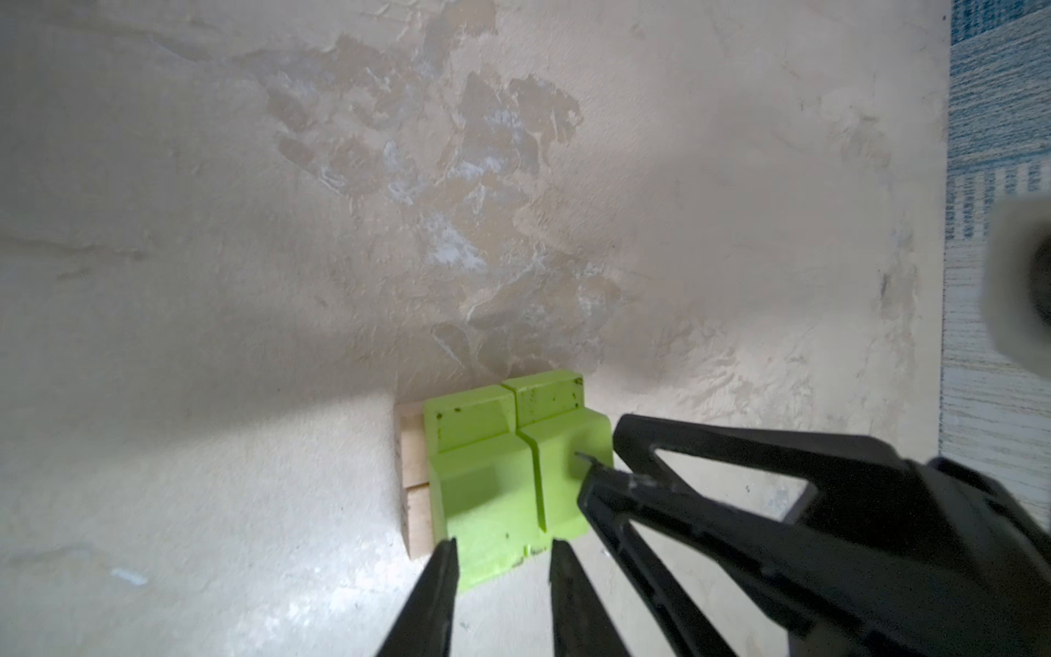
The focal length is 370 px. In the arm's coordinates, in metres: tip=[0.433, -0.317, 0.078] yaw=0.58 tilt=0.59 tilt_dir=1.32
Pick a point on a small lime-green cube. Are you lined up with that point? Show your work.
Small lime-green cube: pixel (468, 416)
Where the gripper would land: (476, 496)
Error right in the picture ≈ 0.003 m
Error up in the picture ≈ 0.018 m
Picture right, in the arm's axes = (cos(yaw), sin(yaw)) = (cos(0.58), sin(0.58)) = (0.836, 0.548)
Picture up, in the arm's axes = (-sin(yaw), cos(yaw)) = (-0.548, 0.836)
Move = error right × picture right + error up × picture up = 0.003 × (0.836, 0.548) + 0.018 × (-0.548, 0.836) = (-0.007, 0.017) m
Target = tip + move = (0.433, -0.317) + (-0.007, 0.017) = (0.426, -0.300) m
Distance to move = √((-0.007)² + 0.017²) = 0.018 m
Lined up (within 0.02 m)? 0.018 < 0.02, so yes
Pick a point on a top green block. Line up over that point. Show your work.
Top green block: pixel (549, 393)
Where the gripper would land: (476, 496)
Error right in the picture ≈ 0.035 m
Error up in the picture ≈ 0.021 m
Picture right, in the arm's axes = (cos(yaw), sin(yaw)) = (cos(0.58), sin(0.58)) = (0.836, 0.548)
Picture up, in the arm's axes = (-sin(yaw), cos(yaw)) = (-0.548, 0.836)
Move = error right × picture right + error up × picture up = 0.035 × (0.836, 0.548) + 0.021 × (-0.548, 0.836) = (0.018, 0.037) m
Target = tip + move = (0.433, -0.317) + (0.018, 0.037) = (0.451, -0.280) m
Distance to move = √(0.018² + 0.037²) = 0.041 m
Lined up to begin with (within 0.02 m)? 0.041 ≥ 0.02, so no
